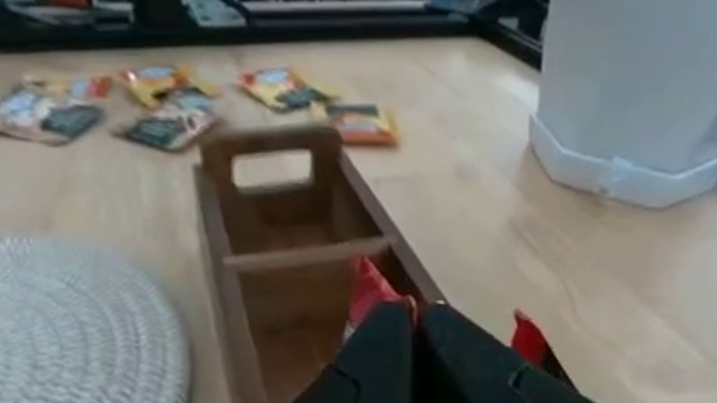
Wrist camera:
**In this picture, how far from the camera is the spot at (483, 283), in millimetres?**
298

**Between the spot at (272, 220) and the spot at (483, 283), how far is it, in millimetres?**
114

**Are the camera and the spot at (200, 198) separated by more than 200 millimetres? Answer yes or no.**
yes

